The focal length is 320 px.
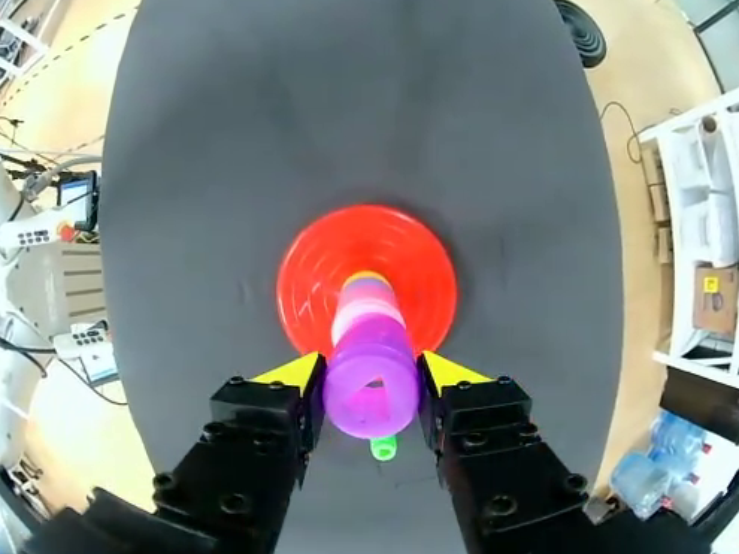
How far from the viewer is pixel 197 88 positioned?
292 millimetres

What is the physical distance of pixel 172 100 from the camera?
293 millimetres

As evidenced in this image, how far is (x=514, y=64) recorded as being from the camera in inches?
11.16

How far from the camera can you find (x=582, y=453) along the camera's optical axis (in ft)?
1.057

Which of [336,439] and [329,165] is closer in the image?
[329,165]

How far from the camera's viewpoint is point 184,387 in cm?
32.0

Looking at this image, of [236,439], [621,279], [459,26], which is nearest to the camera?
[236,439]

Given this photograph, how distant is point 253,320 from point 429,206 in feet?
0.700

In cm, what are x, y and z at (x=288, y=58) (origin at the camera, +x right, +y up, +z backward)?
(-9.6, 24.5, -28.9)

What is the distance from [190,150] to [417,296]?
29.6 centimetres

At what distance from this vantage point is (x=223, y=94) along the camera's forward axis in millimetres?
293

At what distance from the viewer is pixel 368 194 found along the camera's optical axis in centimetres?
30.1

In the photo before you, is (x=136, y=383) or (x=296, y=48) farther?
(x=136, y=383)

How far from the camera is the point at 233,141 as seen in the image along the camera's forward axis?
11.72 inches

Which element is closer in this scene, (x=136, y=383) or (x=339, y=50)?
(x=339, y=50)

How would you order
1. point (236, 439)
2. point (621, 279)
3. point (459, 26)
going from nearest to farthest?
1. point (236, 439)
2. point (459, 26)
3. point (621, 279)

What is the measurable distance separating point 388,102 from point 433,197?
0.113 m

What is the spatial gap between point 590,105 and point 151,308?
600mm

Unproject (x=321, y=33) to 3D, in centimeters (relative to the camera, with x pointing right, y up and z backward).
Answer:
(-6.0, 28.1, -28.5)

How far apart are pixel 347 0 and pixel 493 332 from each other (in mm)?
433

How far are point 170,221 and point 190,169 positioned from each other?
0.208 feet

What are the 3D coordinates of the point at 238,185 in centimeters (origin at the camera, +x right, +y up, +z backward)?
(-13.9, 9.2, -30.2)

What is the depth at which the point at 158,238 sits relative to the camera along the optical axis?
1.007 ft
